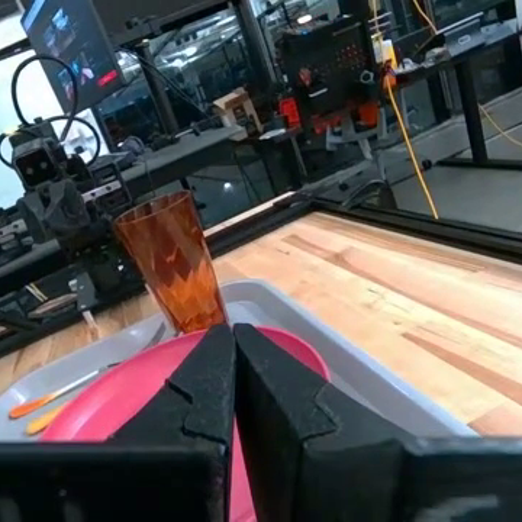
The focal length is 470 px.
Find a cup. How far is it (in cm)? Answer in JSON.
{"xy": [158, 229], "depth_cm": 47.7}
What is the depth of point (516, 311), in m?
0.380
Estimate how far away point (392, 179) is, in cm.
357.8
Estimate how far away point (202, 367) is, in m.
0.080
